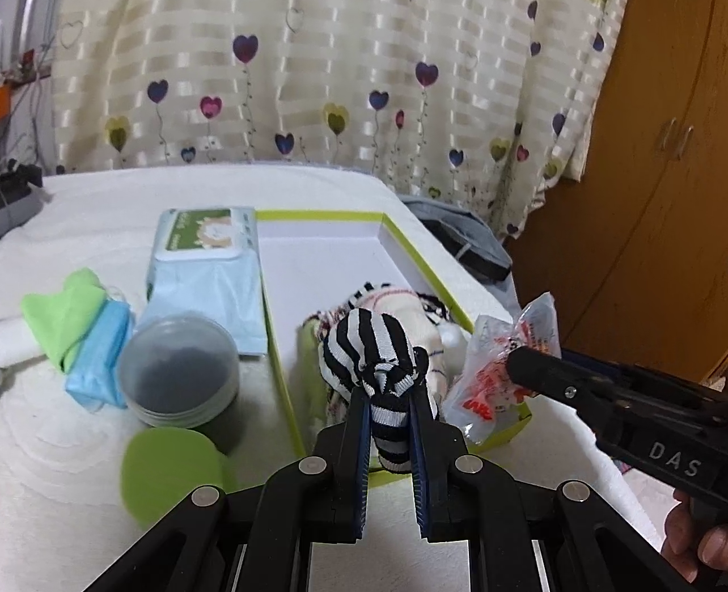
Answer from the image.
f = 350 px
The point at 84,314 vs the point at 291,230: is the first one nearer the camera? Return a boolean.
true

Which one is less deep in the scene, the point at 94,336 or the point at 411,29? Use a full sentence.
When the point at 94,336 and the point at 411,29 are compared by distance to the camera, the closer is the point at 94,336.

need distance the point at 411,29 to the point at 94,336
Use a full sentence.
From the point at 411,29 to the point at 94,336 it is 78.6 cm.

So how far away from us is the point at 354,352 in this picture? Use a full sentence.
The distance from the camera to the point at 354,352 is 12.7 cm.

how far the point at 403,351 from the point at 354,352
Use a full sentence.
A straight line from the point at 403,351 to the point at 354,352 would be 1.8 cm long.

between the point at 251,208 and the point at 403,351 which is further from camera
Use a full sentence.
Checking the point at 251,208 against the point at 403,351, the farther from the camera turns out to be the point at 251,208.

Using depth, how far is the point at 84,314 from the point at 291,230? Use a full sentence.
The segment joining the point at 84,314 and the point at 291,230 has a length of 22.8 cm.

